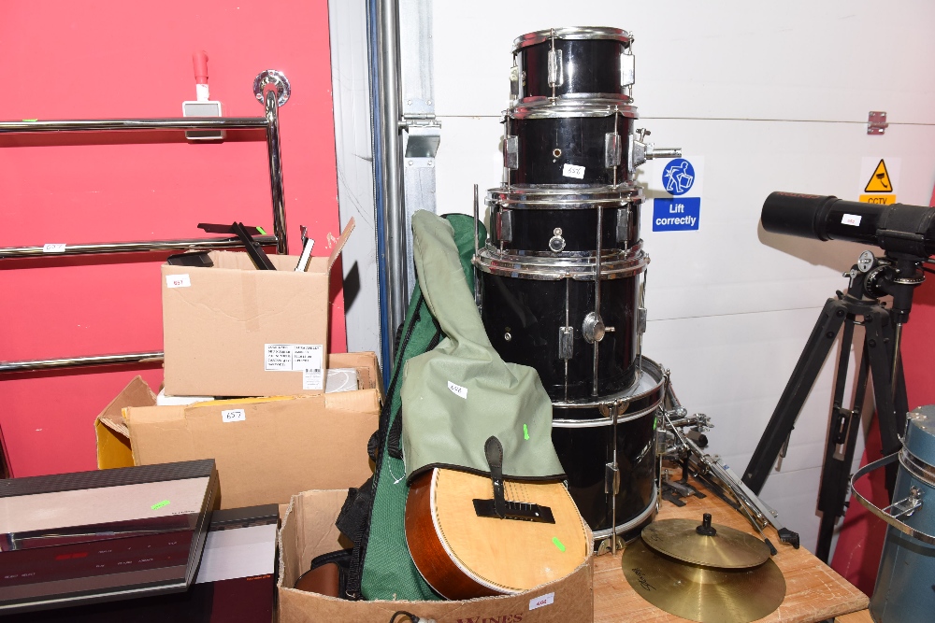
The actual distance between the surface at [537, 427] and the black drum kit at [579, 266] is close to 0.33 metres.
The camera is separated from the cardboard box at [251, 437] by 1.64 metres.
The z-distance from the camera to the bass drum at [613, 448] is 1.62 metres.
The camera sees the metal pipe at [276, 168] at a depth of 1.79 metres.
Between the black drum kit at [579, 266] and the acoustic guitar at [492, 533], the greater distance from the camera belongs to the black drum kit.
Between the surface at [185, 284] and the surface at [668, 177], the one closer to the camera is the surface at [185, 284].
